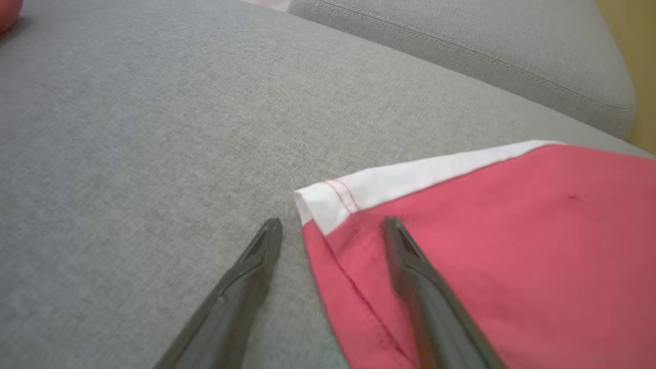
Given the spot at pixel (92,91) and the spot at pixel (436,97), the farther one from the lens is the spot at pixel (436,97).
The spot at pixel (50,241) is at a depth of 9 centimeters.
The spot at pixel (439,114) appears at a camera distance of 17 centimeters.
The distance from the camera to the spot at pixel (326,138) is 14 centimeters.
How much farther the spot at pixel (371,128) is than the spot at pixel (434,249) from the camera: 4 centimeters.
The segment joining the spot at pixel (326,138) and the spot at pixel (50,241) has a length of 13 centimeters.
Straight-line distance, the spot at pixel (436,97) to the spot at pixel (434,249): 12 centimeters.
